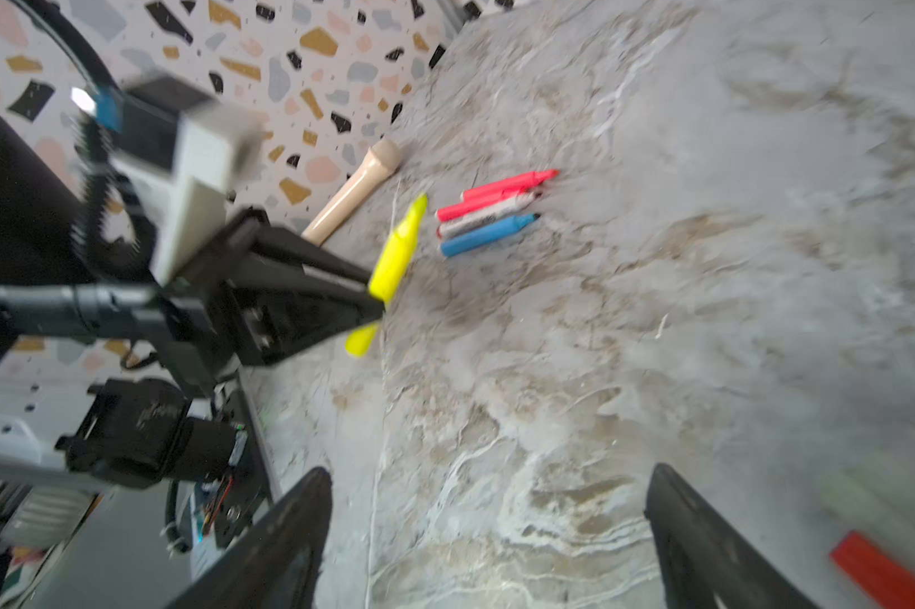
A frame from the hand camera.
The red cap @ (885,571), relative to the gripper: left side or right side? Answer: right
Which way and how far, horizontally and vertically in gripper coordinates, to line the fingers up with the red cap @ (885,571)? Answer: right by 15.4 cm / down by 7.6 cm
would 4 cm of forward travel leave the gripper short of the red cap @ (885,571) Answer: no
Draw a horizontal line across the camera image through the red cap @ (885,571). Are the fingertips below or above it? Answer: above
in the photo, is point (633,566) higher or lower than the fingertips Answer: lower
